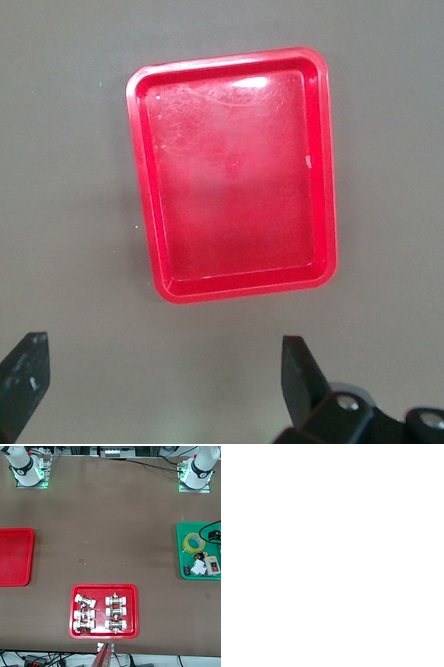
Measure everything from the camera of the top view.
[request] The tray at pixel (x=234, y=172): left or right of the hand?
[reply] Right.
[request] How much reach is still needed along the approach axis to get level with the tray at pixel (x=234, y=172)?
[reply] 40.7 cm.
